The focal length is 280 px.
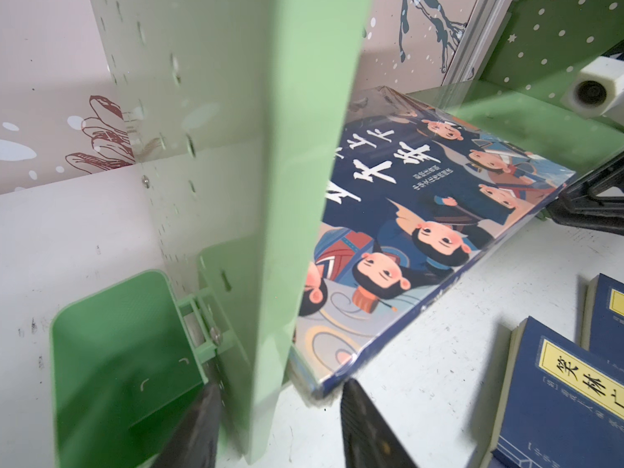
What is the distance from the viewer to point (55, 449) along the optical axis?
98 millimetres

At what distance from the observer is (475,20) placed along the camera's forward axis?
2.309 feet

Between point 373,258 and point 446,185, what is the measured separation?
0.08m

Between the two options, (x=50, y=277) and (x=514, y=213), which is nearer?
(x=514, y=213)

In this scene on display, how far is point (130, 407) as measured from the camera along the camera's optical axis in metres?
0.18

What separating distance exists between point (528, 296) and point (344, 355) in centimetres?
33.8

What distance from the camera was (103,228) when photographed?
306mm

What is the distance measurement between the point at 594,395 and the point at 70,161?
0.61 m

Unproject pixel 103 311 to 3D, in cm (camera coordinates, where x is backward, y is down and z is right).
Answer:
(-15.1, 4.3, -12.3)

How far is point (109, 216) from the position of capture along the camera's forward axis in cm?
32.0

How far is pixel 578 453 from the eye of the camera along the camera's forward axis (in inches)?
8.68

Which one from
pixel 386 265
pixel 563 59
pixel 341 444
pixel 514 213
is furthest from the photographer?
pixel 563 59

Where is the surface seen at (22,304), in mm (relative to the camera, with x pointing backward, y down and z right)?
(-231, 62, -271)

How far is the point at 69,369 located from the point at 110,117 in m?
0.36

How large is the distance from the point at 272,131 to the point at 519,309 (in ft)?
1.25

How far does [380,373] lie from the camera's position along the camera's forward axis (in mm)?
253

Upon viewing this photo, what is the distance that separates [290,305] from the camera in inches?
2.63

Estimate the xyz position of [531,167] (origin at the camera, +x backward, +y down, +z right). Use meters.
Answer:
(-0.204, -0.041, 0.143)

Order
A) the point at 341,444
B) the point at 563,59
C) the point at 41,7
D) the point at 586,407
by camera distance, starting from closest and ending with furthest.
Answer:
the point at 341,444
the point at 586,407
the point at 41,7
the point at 563,59

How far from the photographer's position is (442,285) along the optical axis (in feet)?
0.41

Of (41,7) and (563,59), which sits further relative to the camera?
(563,59)

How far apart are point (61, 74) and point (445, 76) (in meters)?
0.83

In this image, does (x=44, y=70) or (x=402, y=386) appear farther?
(x=44, y=70)
